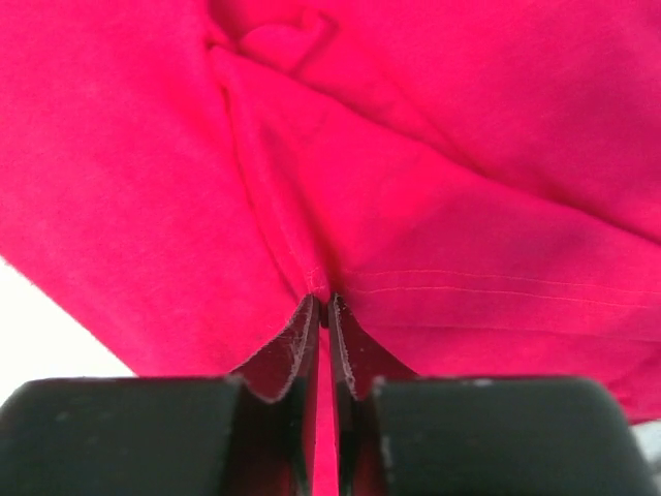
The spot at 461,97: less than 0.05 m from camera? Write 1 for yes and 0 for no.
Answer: 0
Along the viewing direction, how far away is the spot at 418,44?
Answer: It's 0.127 m away.
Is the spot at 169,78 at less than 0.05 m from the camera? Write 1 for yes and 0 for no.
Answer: 0
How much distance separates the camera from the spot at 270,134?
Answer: The spot at 270,134 sits about 0.129 m away.
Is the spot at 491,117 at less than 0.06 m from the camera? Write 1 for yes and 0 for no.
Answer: 0
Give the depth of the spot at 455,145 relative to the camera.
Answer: Around 0.140 m.
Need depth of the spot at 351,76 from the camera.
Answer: I'd estimate 0.130 m.
